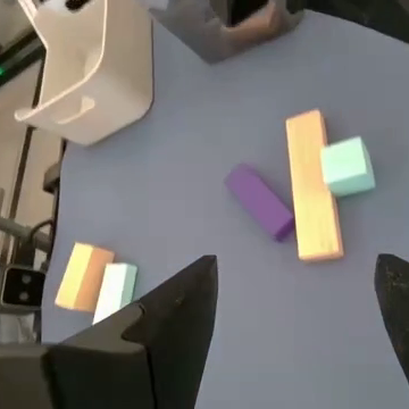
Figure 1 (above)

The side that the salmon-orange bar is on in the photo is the right.
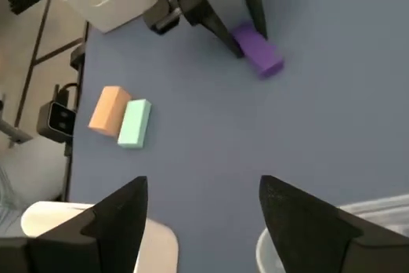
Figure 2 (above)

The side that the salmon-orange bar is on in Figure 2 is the left.
